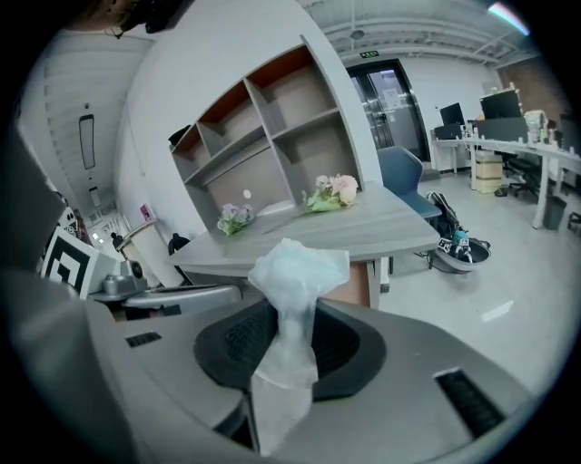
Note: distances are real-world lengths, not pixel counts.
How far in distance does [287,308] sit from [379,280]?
0.744ft

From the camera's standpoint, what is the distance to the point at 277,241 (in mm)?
320

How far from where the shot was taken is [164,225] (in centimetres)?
133.9

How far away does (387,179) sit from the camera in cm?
92.9

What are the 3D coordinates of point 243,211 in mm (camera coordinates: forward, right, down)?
(559, -197, -79)

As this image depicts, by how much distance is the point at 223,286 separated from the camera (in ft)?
0.41

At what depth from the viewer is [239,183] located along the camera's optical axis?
730 mm

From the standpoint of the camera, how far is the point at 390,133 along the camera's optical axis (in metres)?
2.16

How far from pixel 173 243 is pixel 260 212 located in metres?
0.99

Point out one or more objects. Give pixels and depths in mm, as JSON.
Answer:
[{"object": "crumpled tissue", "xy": [295, 273], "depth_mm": 98}]

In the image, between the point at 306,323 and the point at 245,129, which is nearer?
the point at 306,323

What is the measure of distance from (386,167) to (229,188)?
46.03 inches

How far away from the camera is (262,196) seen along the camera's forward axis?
2.383ft

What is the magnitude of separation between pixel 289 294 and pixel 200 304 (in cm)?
8.0

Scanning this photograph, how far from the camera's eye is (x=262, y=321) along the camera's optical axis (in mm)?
81

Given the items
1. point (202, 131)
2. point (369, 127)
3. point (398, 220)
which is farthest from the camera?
point (202, 131)

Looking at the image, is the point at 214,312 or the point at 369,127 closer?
the point at 214,312

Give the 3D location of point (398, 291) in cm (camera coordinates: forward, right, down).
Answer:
(70.8, 70.2, 39.9)
